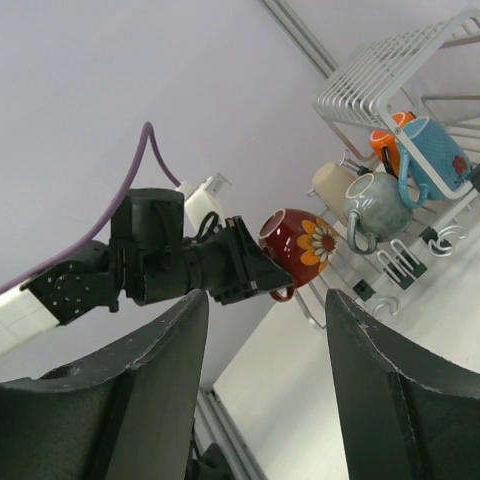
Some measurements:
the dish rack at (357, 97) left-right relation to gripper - Right
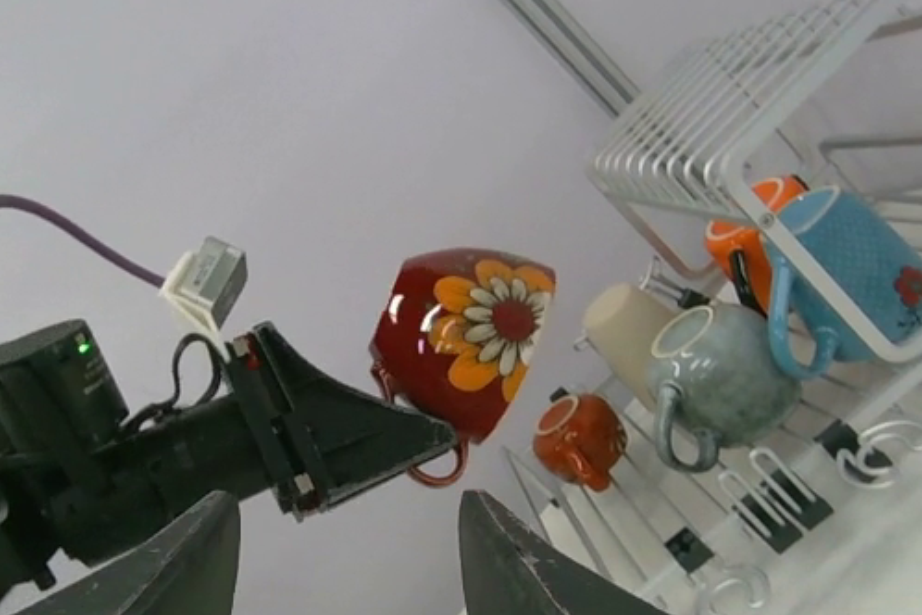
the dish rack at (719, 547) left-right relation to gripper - Right
